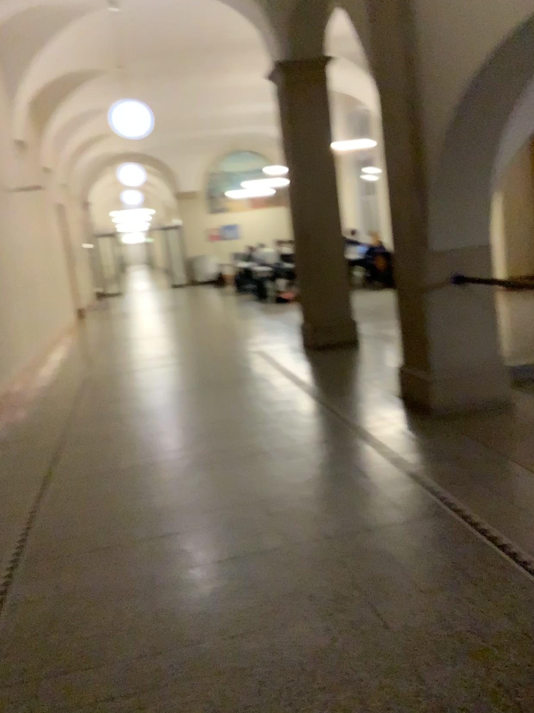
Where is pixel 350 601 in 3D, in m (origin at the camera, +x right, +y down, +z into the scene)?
(0.32, 0.93, 2.68)

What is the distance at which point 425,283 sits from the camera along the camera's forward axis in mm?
4821

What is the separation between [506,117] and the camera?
4.30m

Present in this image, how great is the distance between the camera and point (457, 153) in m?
4.44

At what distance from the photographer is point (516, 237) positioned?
4825 mm

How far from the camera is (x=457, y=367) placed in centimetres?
490

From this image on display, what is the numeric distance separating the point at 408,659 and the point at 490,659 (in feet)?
0.83

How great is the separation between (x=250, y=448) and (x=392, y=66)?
283 cm

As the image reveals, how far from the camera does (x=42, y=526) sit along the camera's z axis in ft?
12.4

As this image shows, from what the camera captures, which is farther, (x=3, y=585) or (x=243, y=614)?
(x=3, y=585)

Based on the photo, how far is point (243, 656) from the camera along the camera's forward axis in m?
2.42

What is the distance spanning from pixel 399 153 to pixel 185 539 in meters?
3.07

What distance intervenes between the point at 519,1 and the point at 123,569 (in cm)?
334

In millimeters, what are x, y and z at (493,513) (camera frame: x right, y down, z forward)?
(1059, 734, 3288)

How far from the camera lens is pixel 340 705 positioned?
6.99ft

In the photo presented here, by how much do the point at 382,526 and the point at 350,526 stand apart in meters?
0.15

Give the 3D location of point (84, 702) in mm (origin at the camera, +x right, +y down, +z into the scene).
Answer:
(-584, 1105, 2280)

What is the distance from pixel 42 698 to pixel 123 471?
87.9 inches

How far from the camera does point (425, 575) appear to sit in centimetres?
280
